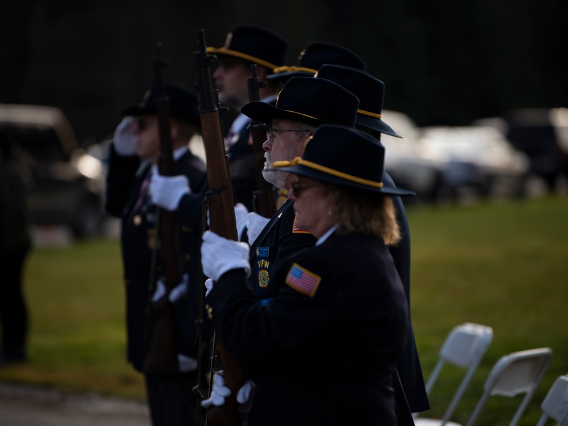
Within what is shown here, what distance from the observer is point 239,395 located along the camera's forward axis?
6.14m

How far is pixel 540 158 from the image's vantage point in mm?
57530

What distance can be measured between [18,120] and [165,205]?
26.2 metres

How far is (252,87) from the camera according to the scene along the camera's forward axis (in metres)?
7.79

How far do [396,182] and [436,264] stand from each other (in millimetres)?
14975

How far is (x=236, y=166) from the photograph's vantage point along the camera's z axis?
31.4 feet

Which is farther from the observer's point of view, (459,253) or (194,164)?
(459,253)

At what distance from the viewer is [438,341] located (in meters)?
16.4

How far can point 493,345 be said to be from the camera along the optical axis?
1567 cm

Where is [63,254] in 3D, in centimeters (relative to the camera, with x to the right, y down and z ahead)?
(-374, 71, 3090)

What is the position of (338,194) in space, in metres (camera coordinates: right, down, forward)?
(0.17, -0.06, 5.69)

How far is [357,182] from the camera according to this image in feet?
18.4

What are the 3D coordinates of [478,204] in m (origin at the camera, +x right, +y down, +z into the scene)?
(4.66, -0.20, 43.57)

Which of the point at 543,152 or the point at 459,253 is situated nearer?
the point at 459,253

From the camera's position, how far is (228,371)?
242 inches

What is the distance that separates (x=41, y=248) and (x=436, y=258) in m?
9.69

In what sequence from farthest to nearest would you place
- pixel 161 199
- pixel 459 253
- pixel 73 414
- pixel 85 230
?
pixel 85 230 → pixel 459 253 → pixel 73 414 → pixel 161 199

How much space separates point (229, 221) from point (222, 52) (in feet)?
11.9

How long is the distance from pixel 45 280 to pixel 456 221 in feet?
38.3

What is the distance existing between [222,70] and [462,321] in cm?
823

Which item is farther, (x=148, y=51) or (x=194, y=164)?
(x=148, y=51)

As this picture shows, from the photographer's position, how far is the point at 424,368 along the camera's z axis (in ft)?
48.4

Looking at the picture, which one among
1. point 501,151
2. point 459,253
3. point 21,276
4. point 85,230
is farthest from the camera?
point 501,151
